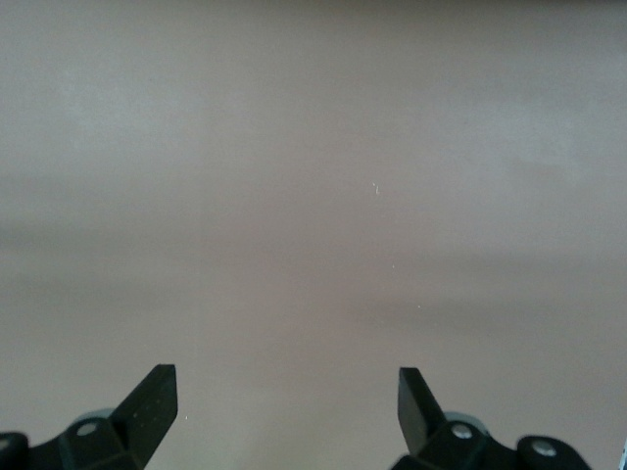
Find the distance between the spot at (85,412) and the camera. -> From the lens, the spot at (85,412) is about 0.626 m away.
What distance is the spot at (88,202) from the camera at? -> The distance between the lens and the spot at (88,202) is 0.566 m.
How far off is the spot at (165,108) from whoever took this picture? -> The spot at (165,108) has a depth from the camera of 0.545 m.
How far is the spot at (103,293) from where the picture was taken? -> The range from the camera to the spot at (103,293) is 0.591 m.
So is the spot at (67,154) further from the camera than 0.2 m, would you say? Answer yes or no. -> yes
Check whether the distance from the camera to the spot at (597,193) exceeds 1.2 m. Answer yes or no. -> no
